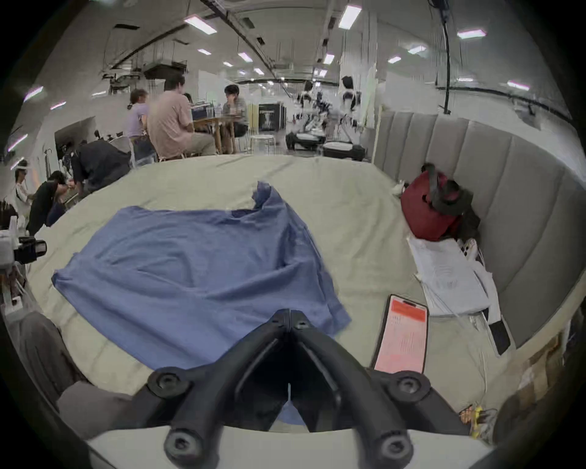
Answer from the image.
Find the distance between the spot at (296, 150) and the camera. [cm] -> 343.4
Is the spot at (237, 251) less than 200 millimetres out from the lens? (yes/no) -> No.
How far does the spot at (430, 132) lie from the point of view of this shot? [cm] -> 42.1
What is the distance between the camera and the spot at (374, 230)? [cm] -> 38.3
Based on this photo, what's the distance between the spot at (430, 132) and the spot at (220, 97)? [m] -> 7.354
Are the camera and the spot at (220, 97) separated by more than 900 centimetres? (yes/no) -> No.
